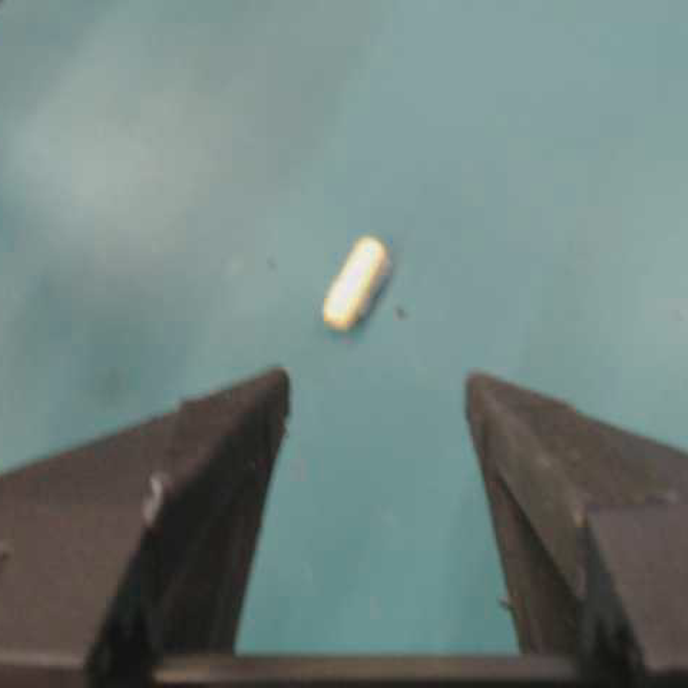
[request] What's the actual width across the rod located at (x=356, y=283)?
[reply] about 1.3 cm
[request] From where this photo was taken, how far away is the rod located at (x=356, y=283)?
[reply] about 23.7 cm
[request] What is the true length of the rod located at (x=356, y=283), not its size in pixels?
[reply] about 2.7 cm
